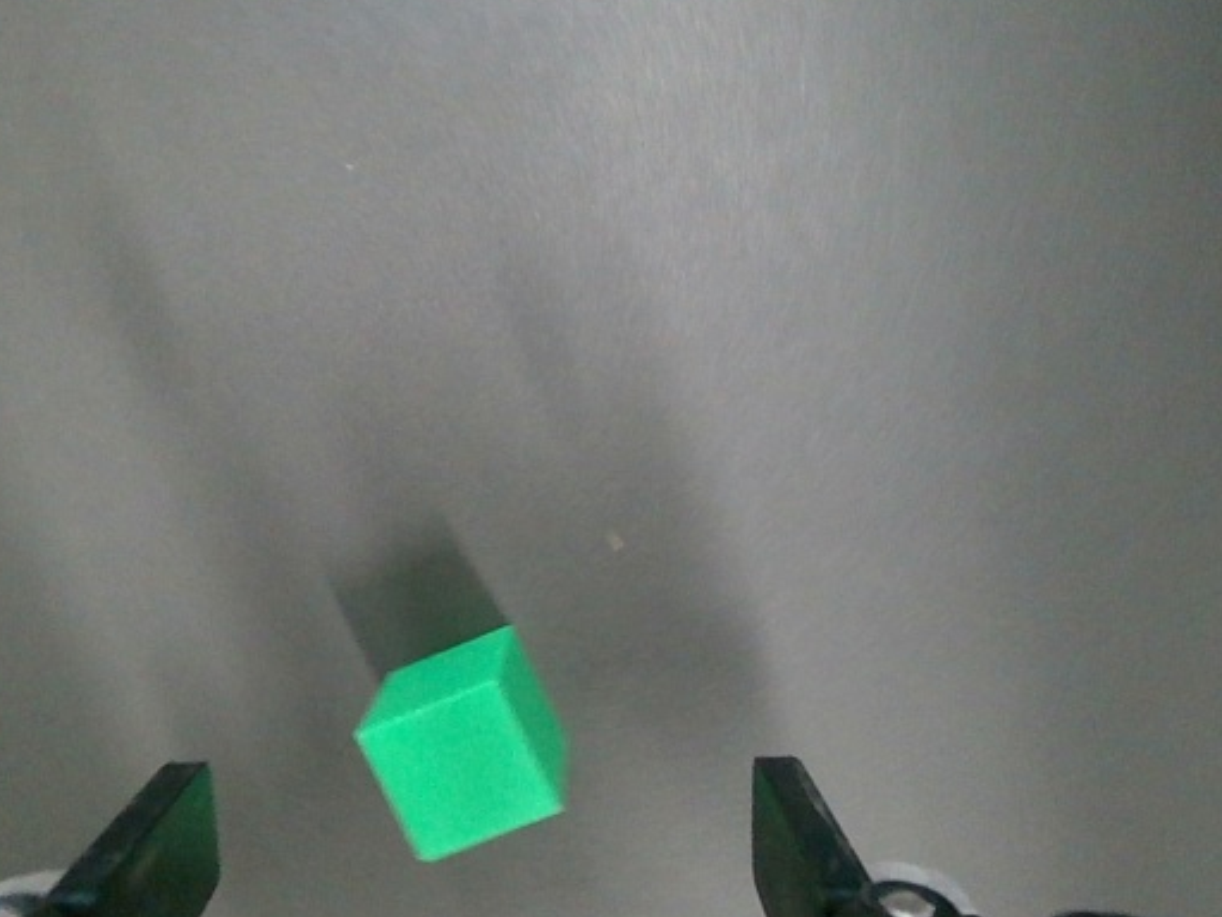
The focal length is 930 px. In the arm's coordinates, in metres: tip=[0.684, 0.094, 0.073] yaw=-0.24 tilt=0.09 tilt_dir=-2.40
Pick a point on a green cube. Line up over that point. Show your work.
Green cube: at (459, 736)
Spot straight below the gripper: (507, 719)
Error right in the image ≈ -0.010 m
Error up in the image ≈ -0.005 m
Image right, in the arm's axes = (cos(yaw), sin(yaw)) = (cos(-0.24), sin(-0.24)) = (0.971, -0.238)
Image up, in the arm's axes = (-sin(yaw), cos(yaw)) = (0.238, 0.971)
Move = error right · image right + error up · image up = -0.010 · (0.971, -0.238) + (-0.005) · (0.238, 0.971) = (-0.011, -0.002) m
Goal = tip + move = (0.684, 0.094) + (-0.011, -0.002) = (0.673, 0.092) m
Distance to move = √((-0.011)² + (-0.002)²) = 0.011 m
Lined up before moving (within 0.02 m)? 0.011 < 0.02, so yes
